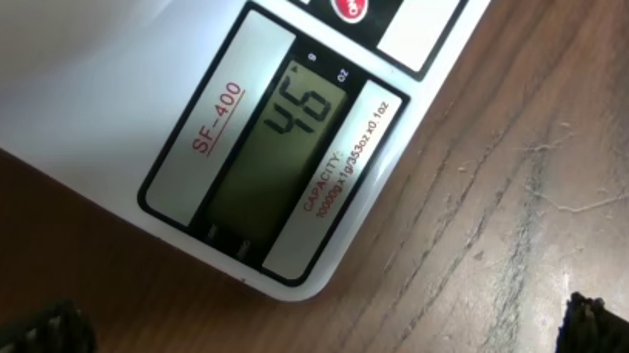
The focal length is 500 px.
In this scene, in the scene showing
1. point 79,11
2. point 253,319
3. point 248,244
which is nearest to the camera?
point 79,11

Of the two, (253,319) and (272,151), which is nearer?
(272,151)

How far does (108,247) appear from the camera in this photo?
0.558 feet

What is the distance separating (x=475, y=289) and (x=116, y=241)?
0.399 feet

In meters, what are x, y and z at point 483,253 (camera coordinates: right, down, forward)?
(0.057, 0.026, 0.168)

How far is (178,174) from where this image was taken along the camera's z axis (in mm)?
146

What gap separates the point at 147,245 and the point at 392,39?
0.10m

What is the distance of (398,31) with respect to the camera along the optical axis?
14.7 centimetres

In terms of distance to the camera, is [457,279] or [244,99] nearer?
[244,99]

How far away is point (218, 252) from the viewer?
15.0cm

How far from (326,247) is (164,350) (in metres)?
0.07

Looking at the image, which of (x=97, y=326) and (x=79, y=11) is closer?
(x=79, y=11)

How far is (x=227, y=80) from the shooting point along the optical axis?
144 millimetres

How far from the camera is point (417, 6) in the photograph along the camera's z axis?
0.481 ft

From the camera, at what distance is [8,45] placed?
13.1cm

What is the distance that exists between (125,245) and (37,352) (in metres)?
0.09

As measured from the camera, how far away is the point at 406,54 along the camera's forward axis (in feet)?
0.48

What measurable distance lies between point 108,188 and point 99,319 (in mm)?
53

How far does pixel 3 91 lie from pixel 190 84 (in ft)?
0.17

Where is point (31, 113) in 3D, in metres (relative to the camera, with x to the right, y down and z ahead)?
(-0.081, -0.018, 0.144)

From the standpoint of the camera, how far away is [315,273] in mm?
153

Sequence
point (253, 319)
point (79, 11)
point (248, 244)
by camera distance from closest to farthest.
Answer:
point (79, 11)
point (248, 244)
point (253, 319)

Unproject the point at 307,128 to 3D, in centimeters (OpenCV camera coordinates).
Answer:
(-0.2, -1.4, 14.8)
